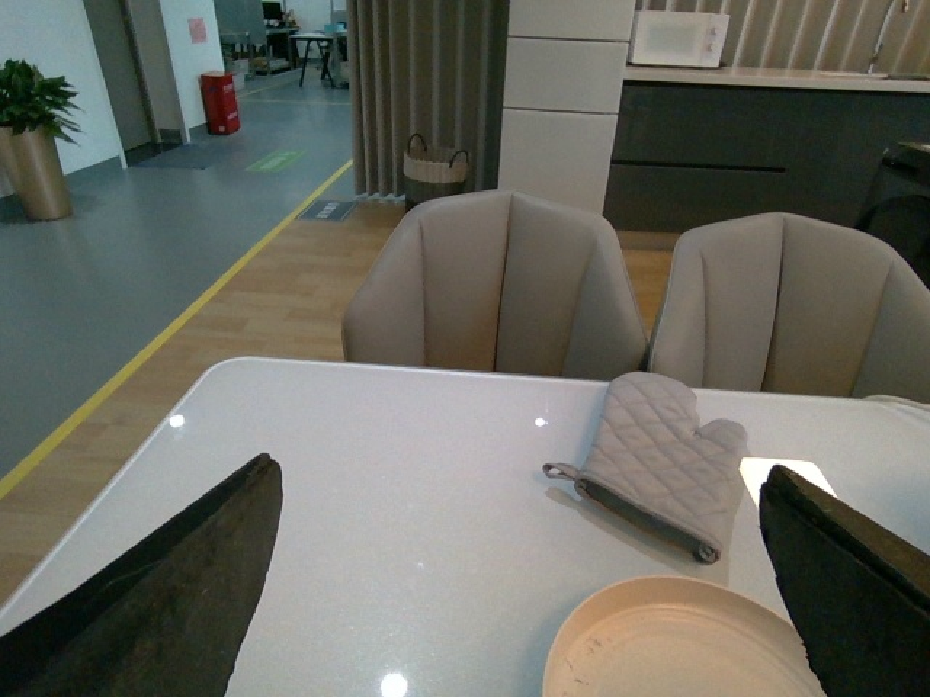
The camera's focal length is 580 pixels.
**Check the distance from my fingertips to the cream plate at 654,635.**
The cream plate at 654,635 is 0.415m away.

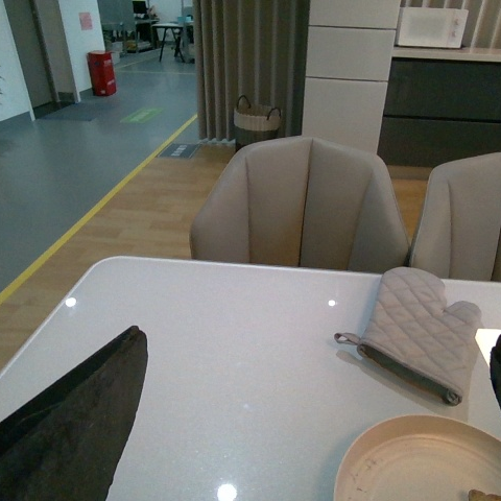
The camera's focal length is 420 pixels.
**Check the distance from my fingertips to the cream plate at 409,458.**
The cream plate at 409,458 is 0.408m away.

